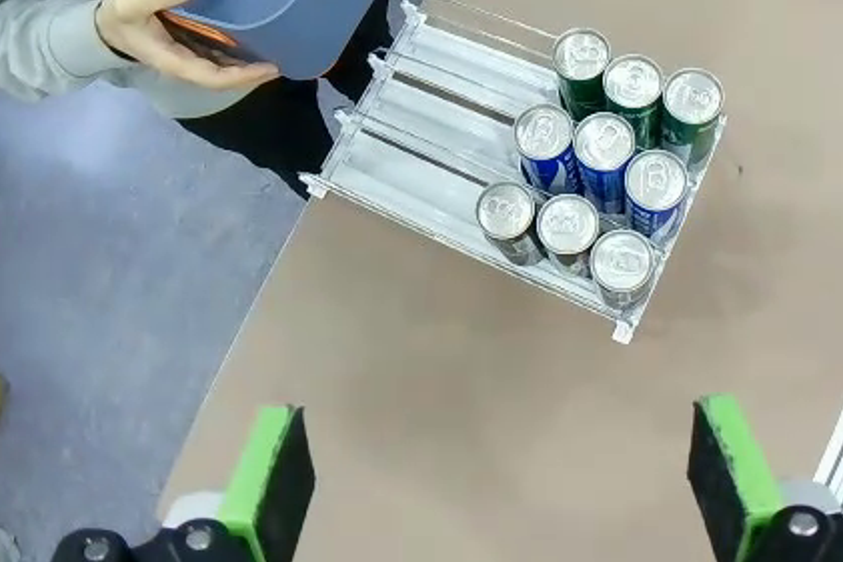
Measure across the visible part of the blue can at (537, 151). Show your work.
Physical span ≈ 4.3 cm
Edges: (519, 154), (571, 147)
Span in the image = sqrt((571 - 519)^2 + (154 - 147)^2) = 52 px
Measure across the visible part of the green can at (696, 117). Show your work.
Physical span ≈ 4.7 cm
Edges: (661, 115), (717, 119)
Span in the image = sqrt((717 - 661)^2 + (119 - 115)^2) = 56 px
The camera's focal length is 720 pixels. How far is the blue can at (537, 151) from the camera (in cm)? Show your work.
Distance from the camera = focal length * physical span / span in the image = 720 * 4.3 / 52 = 59.5 cm
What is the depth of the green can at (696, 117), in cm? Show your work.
Distance from the camera = focal length * physical span / span in the image = 720 * 4.7 / 56 = 60.4 cm
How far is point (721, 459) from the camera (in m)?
0.119
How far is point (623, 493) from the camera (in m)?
0.631
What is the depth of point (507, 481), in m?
0.651
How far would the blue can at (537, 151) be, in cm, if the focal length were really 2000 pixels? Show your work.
Distance from the camera = focal length * physical span / span in the image = 2000 * 4.3 / 52 = 165.4 cm
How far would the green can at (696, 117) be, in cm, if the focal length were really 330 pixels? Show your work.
Distance from the camera = focal length * physical span / span in the image = 330 * 4.7 / 56 = 27.7 cm
